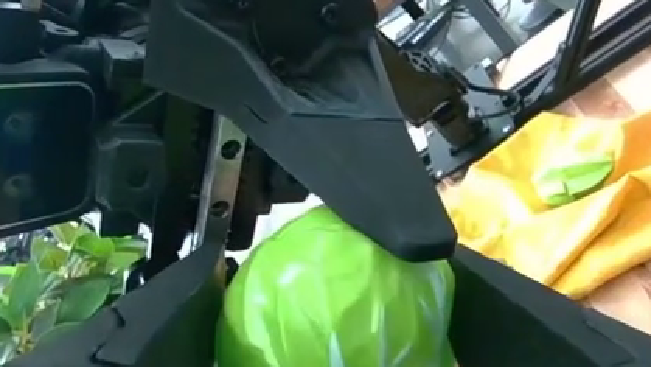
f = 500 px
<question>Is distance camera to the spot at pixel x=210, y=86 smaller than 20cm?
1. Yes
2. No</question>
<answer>1</answer>
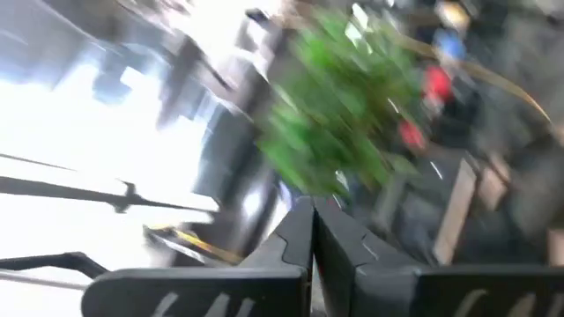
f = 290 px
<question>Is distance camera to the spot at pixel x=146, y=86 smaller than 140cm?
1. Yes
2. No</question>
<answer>2</answer>
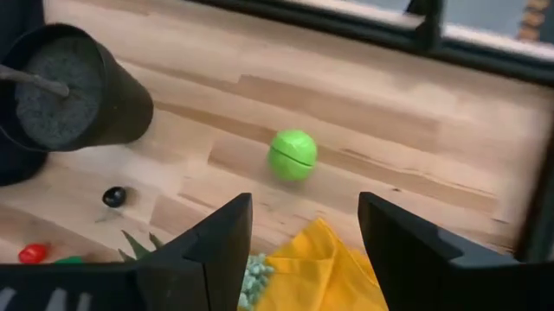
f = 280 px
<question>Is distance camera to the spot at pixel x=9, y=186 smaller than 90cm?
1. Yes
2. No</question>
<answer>1</answer>
